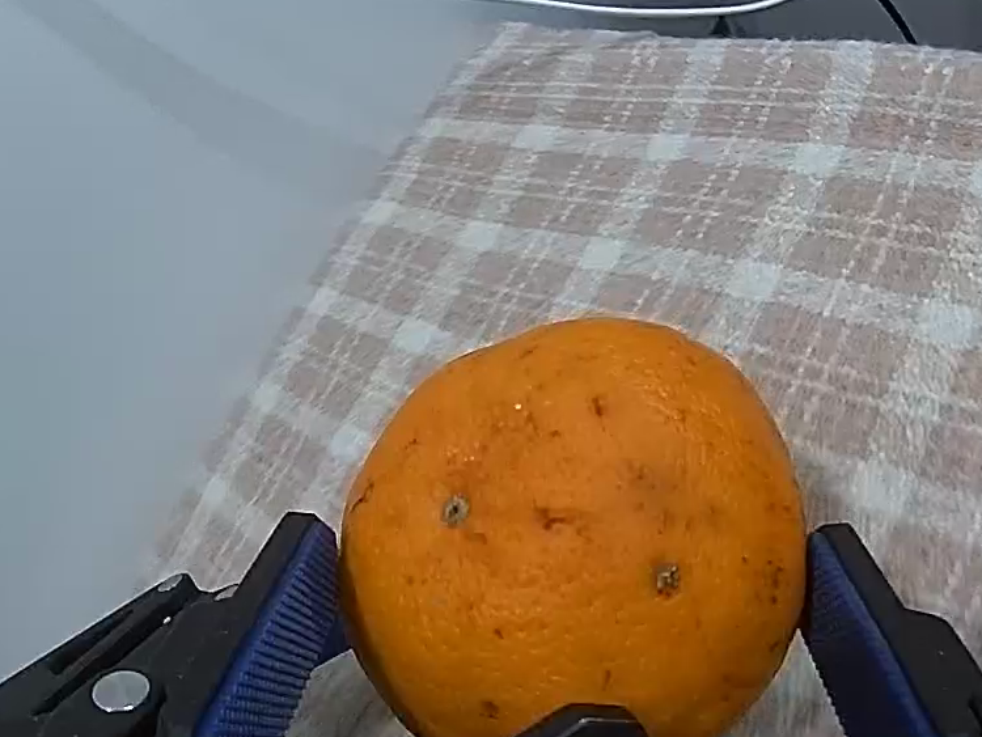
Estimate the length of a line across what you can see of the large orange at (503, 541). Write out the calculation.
Physical size ≈ 6.5 cm
Edge pixels: (342, 541), (803, 541)
Size in pixels = 803 − 342 = 461 px
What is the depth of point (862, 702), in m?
0.086
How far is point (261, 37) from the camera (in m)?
0.258
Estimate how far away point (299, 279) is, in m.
0.289
